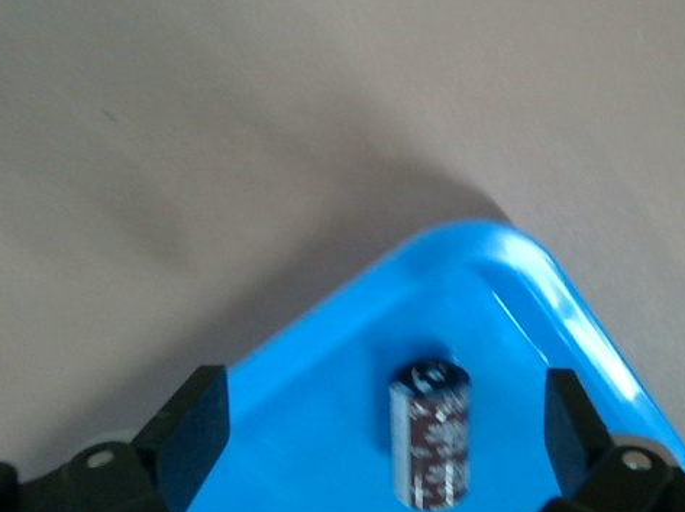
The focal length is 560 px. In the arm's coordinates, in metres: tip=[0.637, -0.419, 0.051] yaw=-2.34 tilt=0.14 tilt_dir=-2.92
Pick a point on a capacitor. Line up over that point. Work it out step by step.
Capacitor: at (432, 436)
Going straight down, the gripper lands at: (379, 329)
Error right in the picture ≈ 0.017 m
Error up in the picture ≈ -0.029 m
Picture right, in the arm's axes = (cos(yaw), sin(yaw)) = (cos(-2.34), sin(-2.34)) = (-0.696, -0.718)
Picture up, in the arm's axes = (-sin(yaw), cos(yaw)) = (0.718, -0.696)
Move = error right × picture right + error up × picture up = 0.017 × (-0.696, -0.718) + (-0.029) × (0.718, -0.696) = (-0.033, 0.008) m
New position = tip + move = (0.637, -0.419) + (-0.033, 0.008) = (0.604, -0.411) m
Length of the move = √((-0.033)² + 0.008²) = 0.034 m
Already lined up (within 0.02 m)? 0.034 ≥ 0.02, so no
